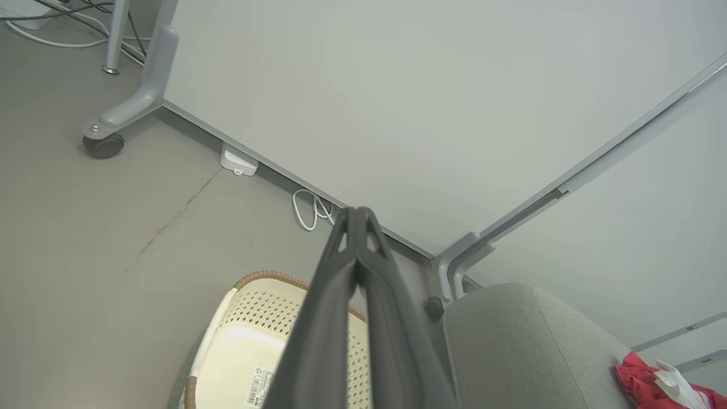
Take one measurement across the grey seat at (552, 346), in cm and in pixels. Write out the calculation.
Real span ≈ 41.7 cm
Edge pixels: (447, 346), (625, 346)
Span in pixels = 625 - 447 = 178 px
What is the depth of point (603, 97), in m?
0.610
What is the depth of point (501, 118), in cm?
65.2
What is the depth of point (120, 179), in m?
0.543
